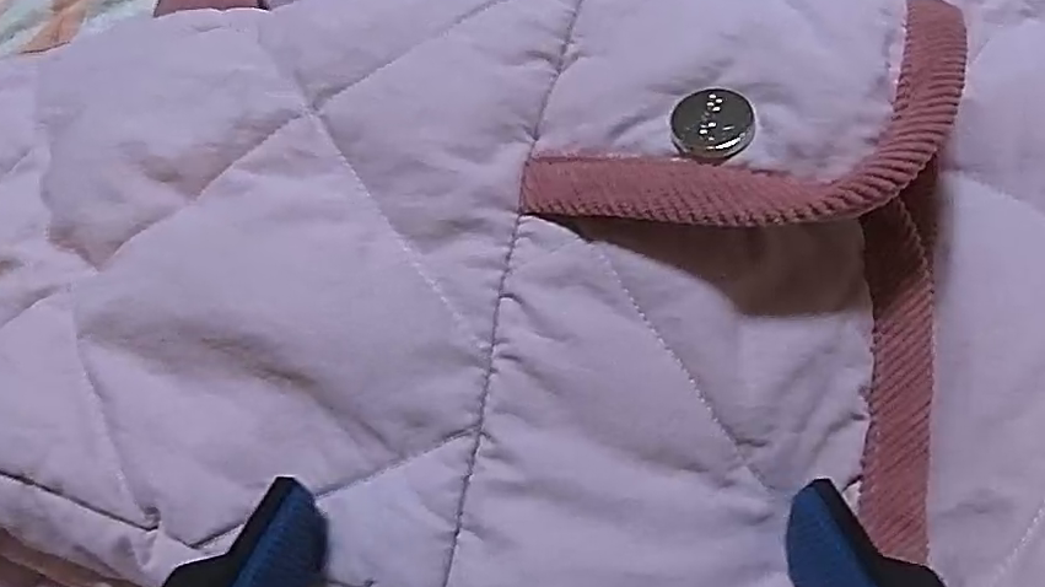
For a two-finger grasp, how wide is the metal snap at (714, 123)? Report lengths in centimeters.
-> 1.4 cm.
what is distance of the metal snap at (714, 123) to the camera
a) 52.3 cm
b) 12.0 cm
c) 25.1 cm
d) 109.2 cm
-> b
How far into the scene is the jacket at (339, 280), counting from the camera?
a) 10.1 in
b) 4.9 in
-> b
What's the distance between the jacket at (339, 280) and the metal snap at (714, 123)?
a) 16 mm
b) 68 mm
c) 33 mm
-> b
